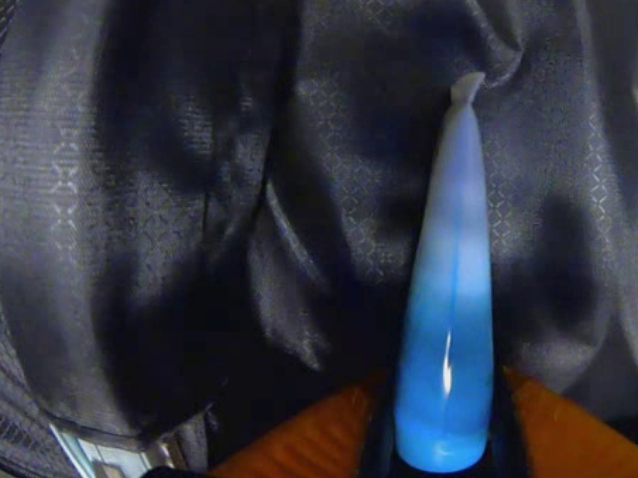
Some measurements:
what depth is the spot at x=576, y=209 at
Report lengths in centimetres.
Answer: 14.1 cm
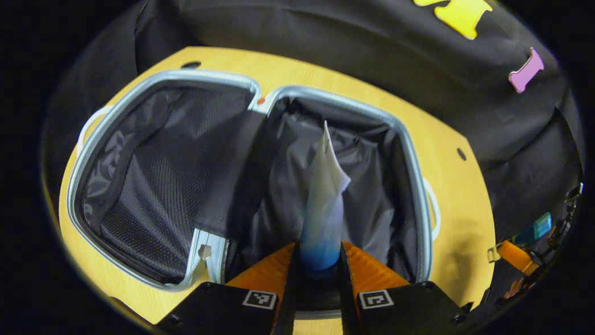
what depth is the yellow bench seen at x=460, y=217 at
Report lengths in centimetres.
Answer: 28.4 cm
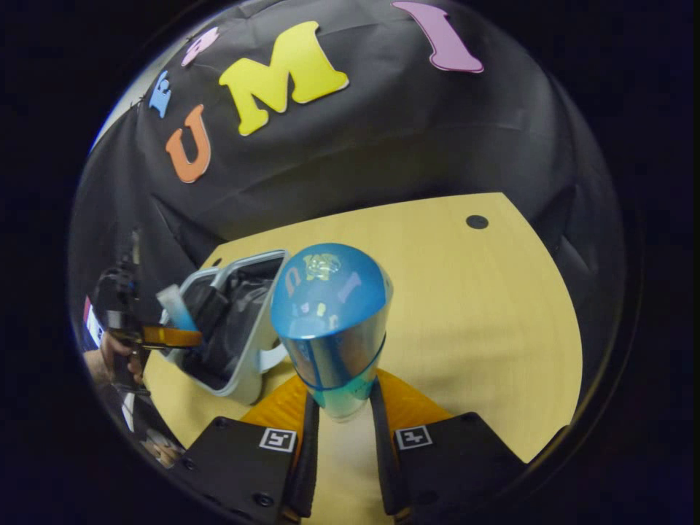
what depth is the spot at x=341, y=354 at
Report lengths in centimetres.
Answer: 6.6 cm
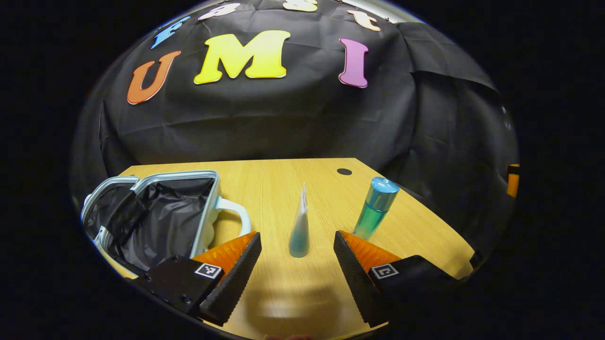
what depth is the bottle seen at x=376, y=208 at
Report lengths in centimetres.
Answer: 15.3 cm
